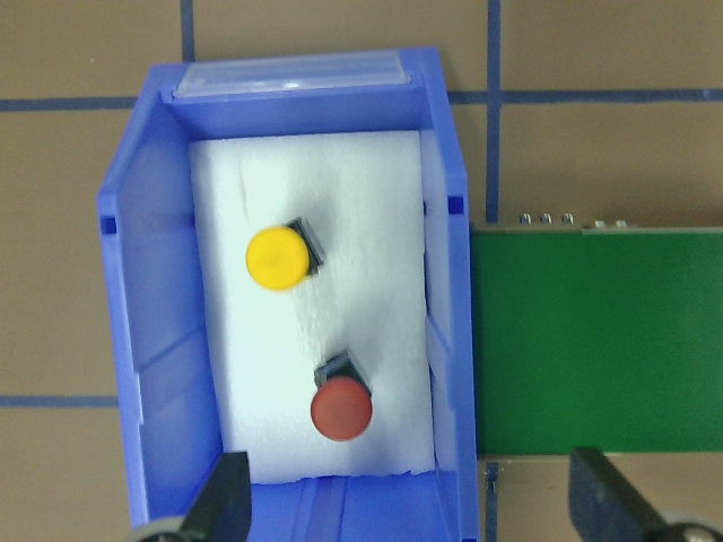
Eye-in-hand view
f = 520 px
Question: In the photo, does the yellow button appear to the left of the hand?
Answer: yes

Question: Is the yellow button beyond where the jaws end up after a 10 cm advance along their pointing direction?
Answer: yes

